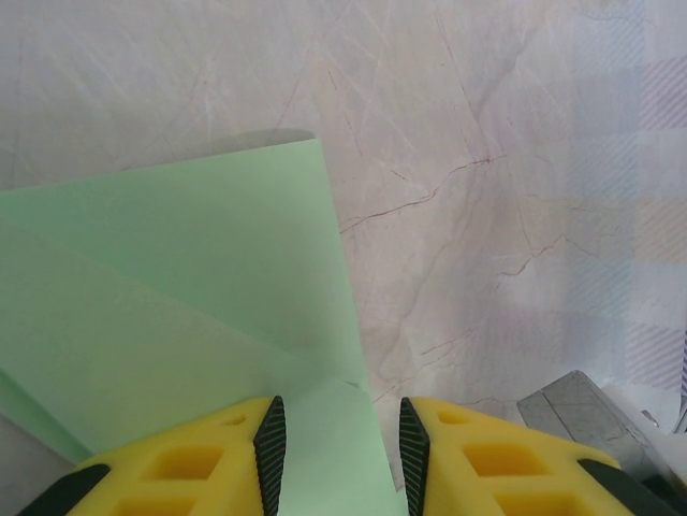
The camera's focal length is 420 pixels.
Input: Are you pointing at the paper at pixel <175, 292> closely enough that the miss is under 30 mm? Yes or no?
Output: no
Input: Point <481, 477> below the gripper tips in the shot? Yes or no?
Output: yes
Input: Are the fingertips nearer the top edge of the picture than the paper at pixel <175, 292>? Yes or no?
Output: no
